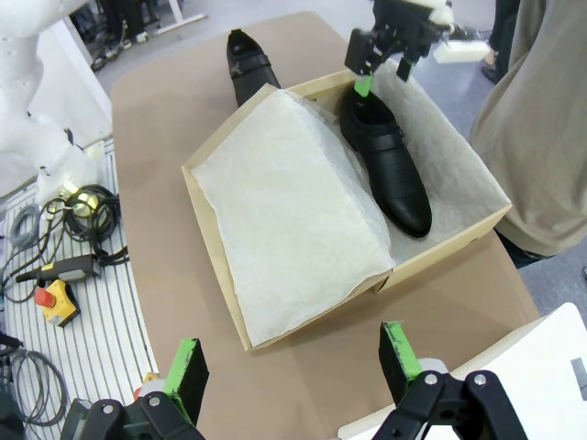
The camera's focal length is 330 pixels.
| extra depth of point [479, 28] over point [273, 271] | 73.0 in |
| point [112, 181] to point [273, 271] dist | 22.6 in |
| point [112, 181] depth from viewpoint | 30.5 in |
| farther target (point [117, 265], point [554, 50]) | point [117, 265] |
| point [554, 50] → point [132, 418] length | 24.1 in |
| point [132, 418] distance from viewpoint | 3.3 in |
